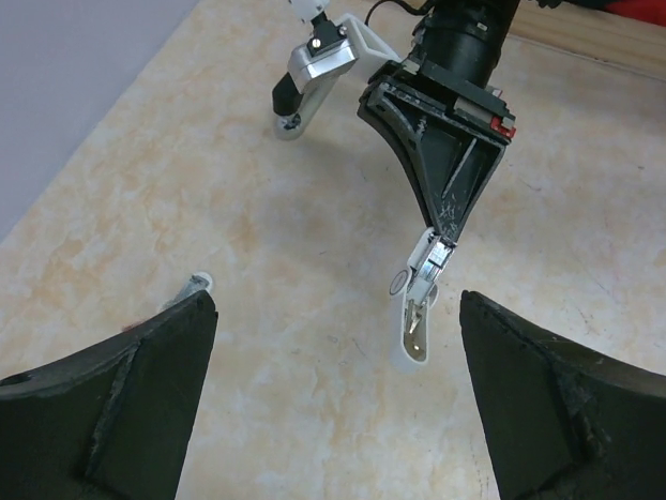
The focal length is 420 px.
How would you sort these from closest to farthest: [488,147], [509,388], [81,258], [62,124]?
1. [509,388]
2. [488,147]
3. [81,258]
4. [62,124]

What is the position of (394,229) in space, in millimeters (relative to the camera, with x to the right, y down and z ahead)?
(66, -22, 449)

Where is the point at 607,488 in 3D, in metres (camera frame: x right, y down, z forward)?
(0.046, 0.040, 0.070)

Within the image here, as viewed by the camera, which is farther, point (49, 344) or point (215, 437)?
point (49, 344)

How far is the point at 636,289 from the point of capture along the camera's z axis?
0.409m

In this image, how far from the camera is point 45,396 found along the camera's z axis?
0.064m

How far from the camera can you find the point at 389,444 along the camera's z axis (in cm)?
37.1

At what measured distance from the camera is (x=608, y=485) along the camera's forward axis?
6.9cm

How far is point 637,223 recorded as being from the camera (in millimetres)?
434

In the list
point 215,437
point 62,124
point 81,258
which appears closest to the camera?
point 215,437

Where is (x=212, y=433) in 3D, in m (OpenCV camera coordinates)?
(-0.111, 0.169, 0.384)

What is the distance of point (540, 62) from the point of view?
1.710 ft

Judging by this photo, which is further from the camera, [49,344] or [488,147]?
[49,344]

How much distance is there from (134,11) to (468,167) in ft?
1.572

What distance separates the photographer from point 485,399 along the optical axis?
0.122 metres

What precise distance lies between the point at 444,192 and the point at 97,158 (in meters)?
0.428

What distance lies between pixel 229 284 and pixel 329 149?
0.193 m

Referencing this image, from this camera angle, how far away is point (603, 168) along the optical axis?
46.1 cm

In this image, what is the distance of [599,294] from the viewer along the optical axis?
409mm

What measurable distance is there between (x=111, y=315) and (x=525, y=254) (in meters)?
0.432

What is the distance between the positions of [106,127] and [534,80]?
0.539 metres

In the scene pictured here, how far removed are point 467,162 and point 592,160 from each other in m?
0.259

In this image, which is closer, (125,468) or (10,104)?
(125,468)
